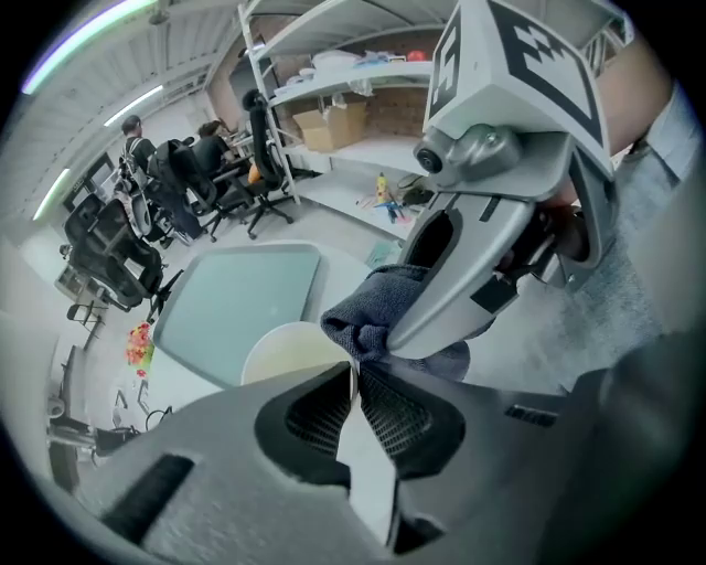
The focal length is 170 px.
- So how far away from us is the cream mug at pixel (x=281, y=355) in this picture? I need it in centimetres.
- About 11.4 cm
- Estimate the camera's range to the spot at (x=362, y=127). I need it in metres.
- About 0.854 m
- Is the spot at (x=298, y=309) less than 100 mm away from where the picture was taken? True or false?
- False
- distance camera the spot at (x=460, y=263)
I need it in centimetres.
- About 7.5 cm
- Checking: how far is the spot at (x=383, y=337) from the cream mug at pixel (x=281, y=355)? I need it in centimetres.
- About 7.6 cm
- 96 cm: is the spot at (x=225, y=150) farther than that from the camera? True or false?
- True
